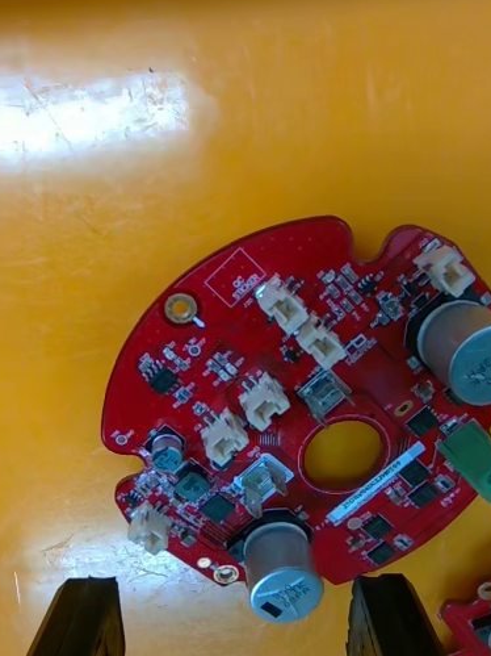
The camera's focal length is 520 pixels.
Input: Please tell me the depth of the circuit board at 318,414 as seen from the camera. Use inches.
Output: ~4.1 in
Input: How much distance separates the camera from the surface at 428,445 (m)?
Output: ~0.116 m
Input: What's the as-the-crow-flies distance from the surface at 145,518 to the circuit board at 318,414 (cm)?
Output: ~4.4 cm
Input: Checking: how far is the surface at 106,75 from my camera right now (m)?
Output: ~0.101 m
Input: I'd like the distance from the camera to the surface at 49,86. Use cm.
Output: ~10.1 cm
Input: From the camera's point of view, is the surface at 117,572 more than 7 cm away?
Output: yep
